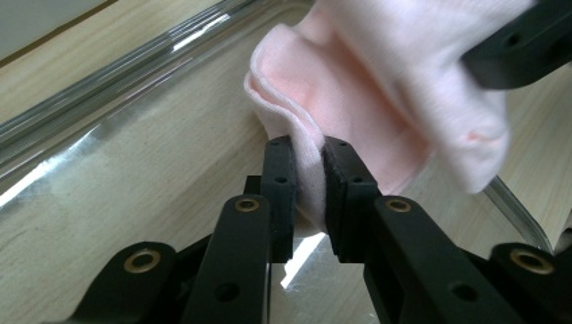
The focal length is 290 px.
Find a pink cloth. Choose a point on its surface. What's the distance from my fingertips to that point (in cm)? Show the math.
Where the fingertips would meet: pixel (312, 167), depth ≈ 11.2 cm
Pink cloth: pixel (358, 78), depth ≈ 10.3 cm
Ahead = object depth - fingertip depth = 10.3 - 11.2 = -0.9 cm
Right of the fingertips ≈ 1.5 cm
Down from the fingertips ≈ -3.1 cm
Straight-line distance = √(ahead² + right² + down²) = √((-0.9)² + 1.5² + (-3.1)²) = 3.6 cm
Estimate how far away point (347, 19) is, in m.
0.076
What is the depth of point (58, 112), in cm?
10.2
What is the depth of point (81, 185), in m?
0.100
